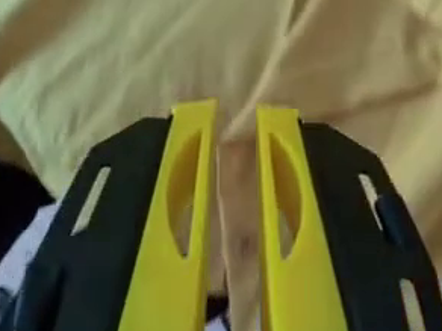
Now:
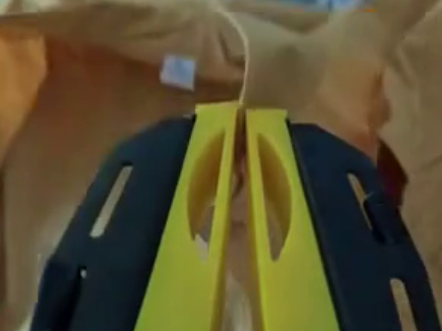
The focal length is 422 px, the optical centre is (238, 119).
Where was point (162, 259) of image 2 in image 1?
moved
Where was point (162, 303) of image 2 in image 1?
moved
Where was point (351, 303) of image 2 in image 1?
on the gripper
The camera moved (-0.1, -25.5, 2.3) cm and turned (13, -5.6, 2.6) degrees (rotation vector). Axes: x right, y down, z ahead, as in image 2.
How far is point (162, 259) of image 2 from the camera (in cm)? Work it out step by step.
Same point in image 1: it moved, so can't triangulate
Estimated depth ≈ 7.3 cm
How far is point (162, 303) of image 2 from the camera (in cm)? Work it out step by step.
Same point in image 1: it moved, so can't triangulate
Estimated depth ≈ 6.7 cm
